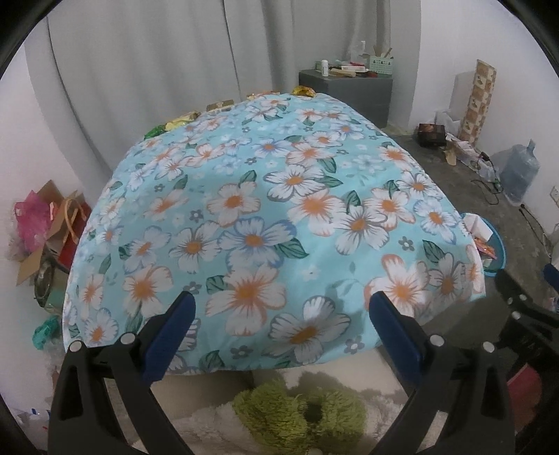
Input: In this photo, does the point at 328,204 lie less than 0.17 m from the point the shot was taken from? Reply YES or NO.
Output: NO
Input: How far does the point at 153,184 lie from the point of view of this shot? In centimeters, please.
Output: 29.5 cm
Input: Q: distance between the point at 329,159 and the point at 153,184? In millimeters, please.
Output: 272 mm
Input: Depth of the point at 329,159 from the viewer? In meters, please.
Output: 0.275 m
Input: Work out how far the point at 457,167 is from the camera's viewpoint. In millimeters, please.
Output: 972 mm
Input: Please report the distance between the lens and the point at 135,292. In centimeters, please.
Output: 18.3 cm
